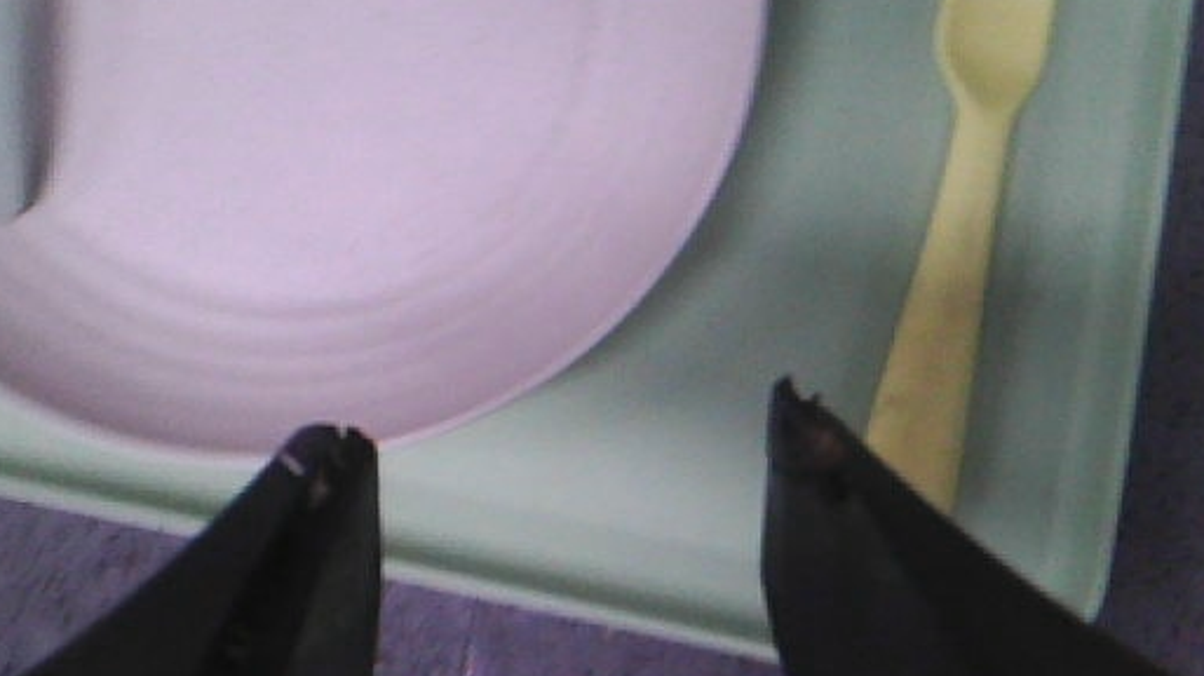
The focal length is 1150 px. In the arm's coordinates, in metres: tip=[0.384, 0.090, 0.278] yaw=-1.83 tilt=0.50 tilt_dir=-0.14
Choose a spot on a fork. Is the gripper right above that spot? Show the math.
Fork: pixel (998, 3)
Going straight down, the gripper lands at: (612, 411)
Error right in the picture ≈ 0.094 m
Error up in the picture ≈ 0.094 m
Picture right, in the arm's axes = (cos(yaw), sin(yaw)) = (cos(-1.83), sin(-1.83)) = (-0.256, -0.967)
Picture up, in the arm's axes = (-sin(yaw), cos(yaw)) = (0.967, -0.256)
Move = error right × picture right + error up × picture up = 0.094 × (-0.256, -0.967) + 0.094 × (0.967, -0.256) = (0.067, -0.115) m
Target = tip + move = (0.384, 0.090) + (0.067, -0.115) = (0.451, -0.025) m
Length of the move = √(0.067² + (-0.115)²) = 0.133 m
Lined up (within 0.02 m)? 0.133 ≥ 0.02, so no
